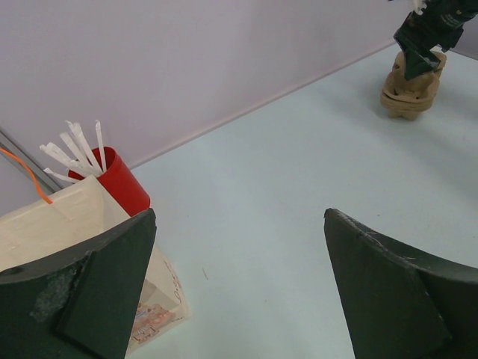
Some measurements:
sideways offset of the bag at pixel column 82, row 211 from fingertips (cm)	left: 21
estimated depth of the bag at pixel column 82, row 211 (cm)	39
